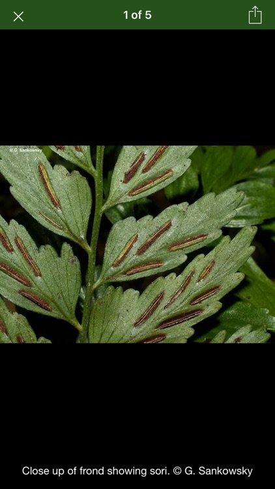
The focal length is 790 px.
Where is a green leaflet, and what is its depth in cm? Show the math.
Location: (171, 298)
Edges: (90, 341), (252, 250)
Size in the image = √((252 − 90)² + (341 − 250)²) = 186 px
Real size ≈ 3.0 cm
Depth = focal length × real size ÷ size in the image = 790 × 3.0 ÷ 186 = 12.7 cm
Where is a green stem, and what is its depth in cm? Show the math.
Location: (93, 244)
Edges: (83, 341), (103, 146)
Size in the image = √((103 − 83)² + (341 − 146)²) = 196 px
Real size ≈ 3.2 cm
Depth = focal length × real size ÷ size in the image = 790 × 3.2 ÷ 196 = 12.9 cm
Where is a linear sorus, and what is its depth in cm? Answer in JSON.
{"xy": [179, 319], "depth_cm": 12.7}
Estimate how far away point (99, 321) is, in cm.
12.9
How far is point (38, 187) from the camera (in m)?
0.127
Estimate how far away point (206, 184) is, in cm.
16.9
